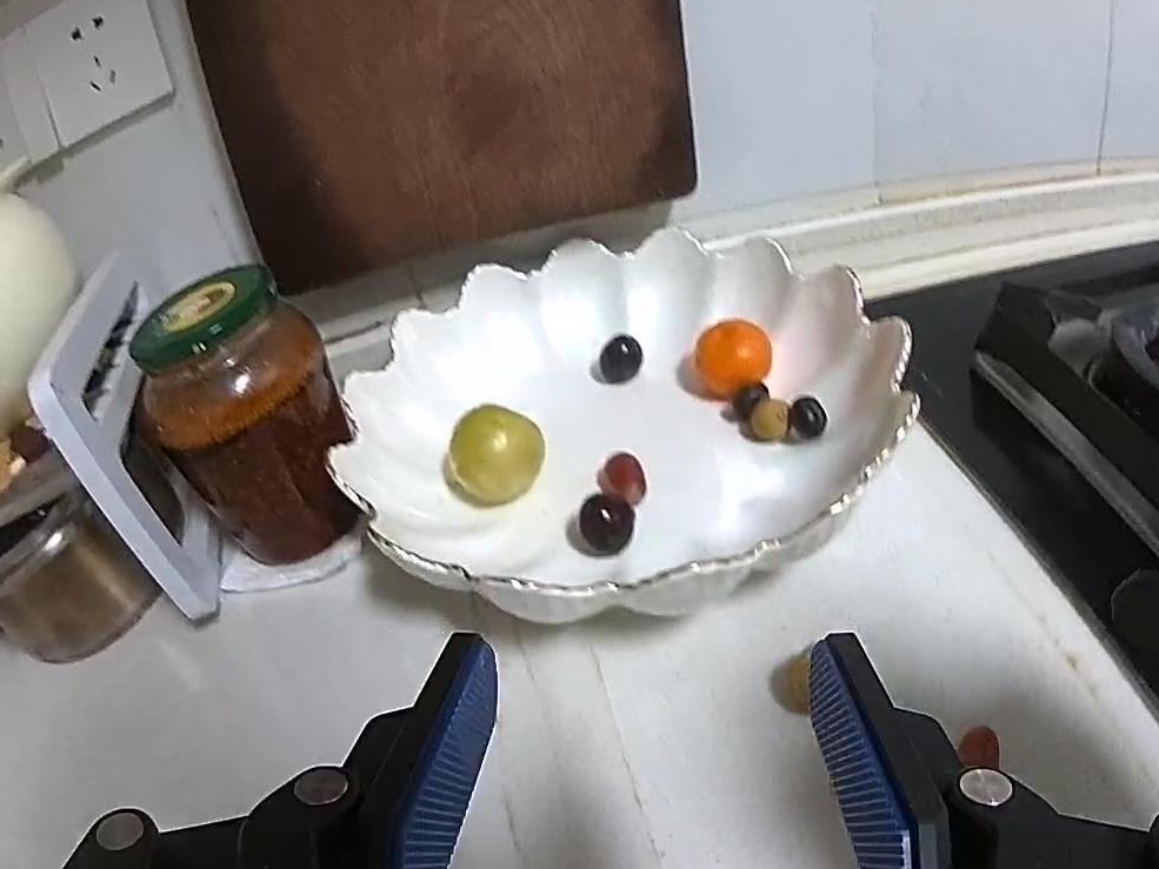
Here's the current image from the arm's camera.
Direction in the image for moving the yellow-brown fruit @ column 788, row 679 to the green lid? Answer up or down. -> up
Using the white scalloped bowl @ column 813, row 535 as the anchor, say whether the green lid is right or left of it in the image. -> left
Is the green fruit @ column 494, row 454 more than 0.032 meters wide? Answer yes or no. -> yes
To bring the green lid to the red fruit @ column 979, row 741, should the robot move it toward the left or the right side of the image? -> right
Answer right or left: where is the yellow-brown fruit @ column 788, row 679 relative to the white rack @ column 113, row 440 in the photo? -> right
